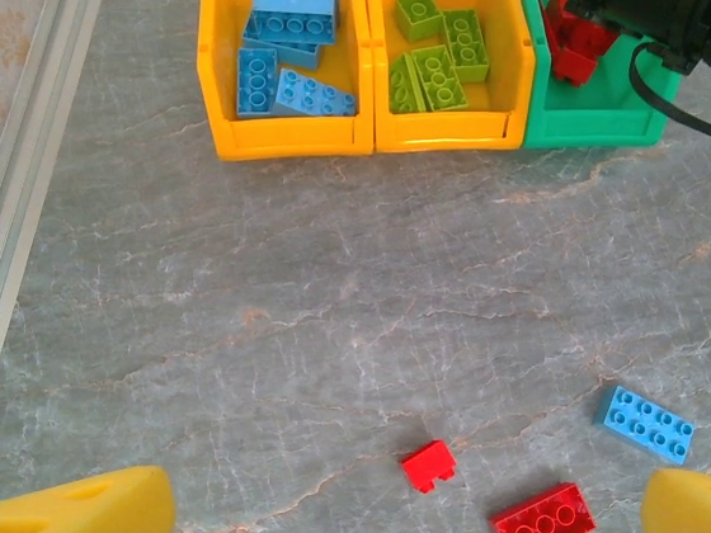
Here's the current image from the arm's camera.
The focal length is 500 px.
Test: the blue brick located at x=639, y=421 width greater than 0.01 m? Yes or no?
yes
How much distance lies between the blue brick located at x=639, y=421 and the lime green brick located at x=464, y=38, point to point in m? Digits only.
0.351
